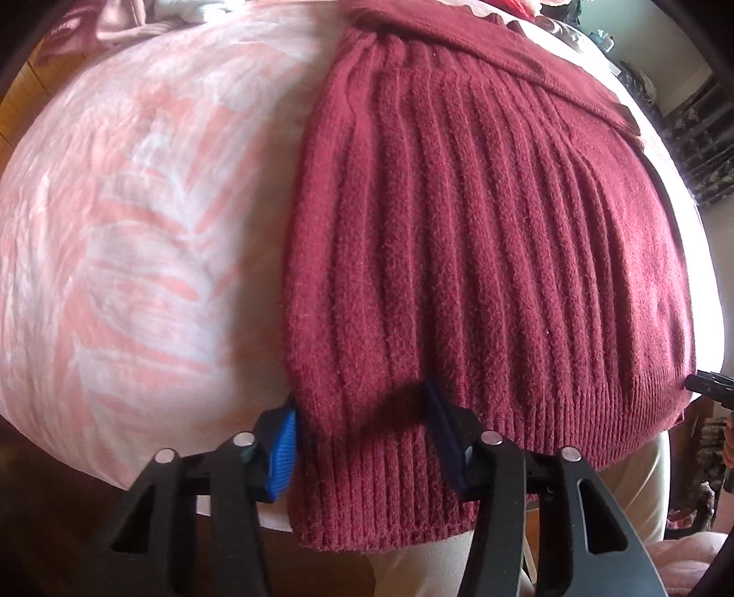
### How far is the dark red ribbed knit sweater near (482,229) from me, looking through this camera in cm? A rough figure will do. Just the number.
13

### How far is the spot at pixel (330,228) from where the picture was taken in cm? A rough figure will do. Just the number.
12

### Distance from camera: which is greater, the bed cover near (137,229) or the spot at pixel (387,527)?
bed cover near (137,229)

